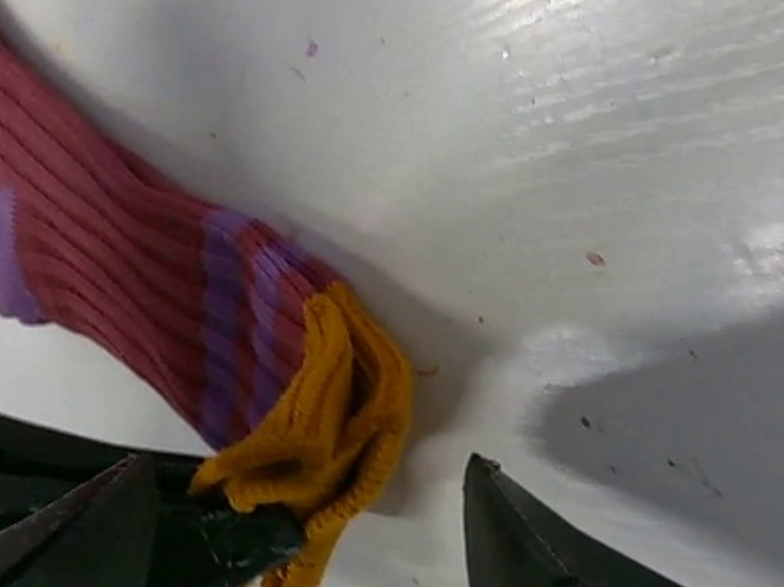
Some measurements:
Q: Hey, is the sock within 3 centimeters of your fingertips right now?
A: no
